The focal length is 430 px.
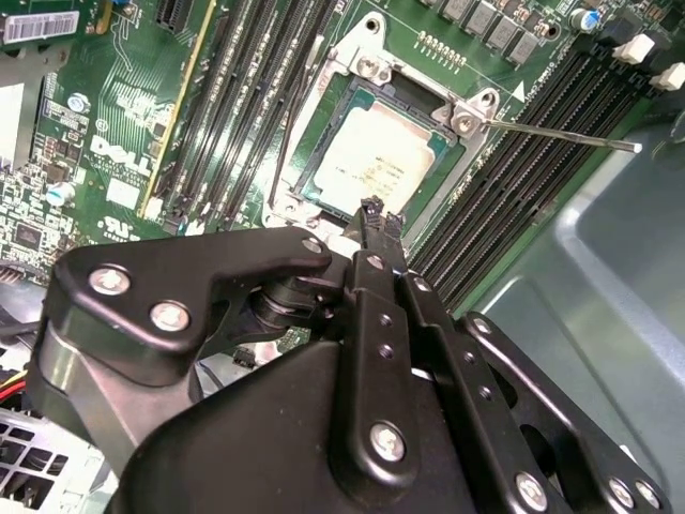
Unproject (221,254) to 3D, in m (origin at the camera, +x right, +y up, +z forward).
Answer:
(-0.026, 0.000, 0.093)

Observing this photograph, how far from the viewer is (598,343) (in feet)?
0.515

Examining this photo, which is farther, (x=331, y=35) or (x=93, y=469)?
(x=93, y=469)

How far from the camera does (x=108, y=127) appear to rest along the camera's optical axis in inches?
7.09

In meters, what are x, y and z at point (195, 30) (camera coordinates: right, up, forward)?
(-0.056, 0.085, 0.161)

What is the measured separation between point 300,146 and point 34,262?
153 mm

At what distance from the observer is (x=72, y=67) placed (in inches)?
6.59

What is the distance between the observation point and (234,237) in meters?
0.102

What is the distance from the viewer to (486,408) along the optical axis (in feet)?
0.265

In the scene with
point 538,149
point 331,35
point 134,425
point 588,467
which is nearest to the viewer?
point 134,425

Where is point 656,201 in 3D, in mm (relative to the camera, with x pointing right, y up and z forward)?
(124, 20, 165)

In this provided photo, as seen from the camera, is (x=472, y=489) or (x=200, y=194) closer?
(x=472, y=489)

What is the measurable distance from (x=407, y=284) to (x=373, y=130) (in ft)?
0.252

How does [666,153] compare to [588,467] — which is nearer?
[588,467]

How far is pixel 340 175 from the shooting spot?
184 mm

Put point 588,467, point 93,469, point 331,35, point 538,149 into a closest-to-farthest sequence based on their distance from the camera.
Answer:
point 588,467
point 331,35
point 538,149
point 93,469

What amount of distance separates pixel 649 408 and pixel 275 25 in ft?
0.602

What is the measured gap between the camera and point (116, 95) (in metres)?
0.173

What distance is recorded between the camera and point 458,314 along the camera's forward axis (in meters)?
0.230

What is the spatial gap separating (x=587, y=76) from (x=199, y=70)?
0.149 metres

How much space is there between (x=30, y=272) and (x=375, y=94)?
0.197 meters

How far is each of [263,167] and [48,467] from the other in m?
0.192

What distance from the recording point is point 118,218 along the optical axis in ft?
0.666
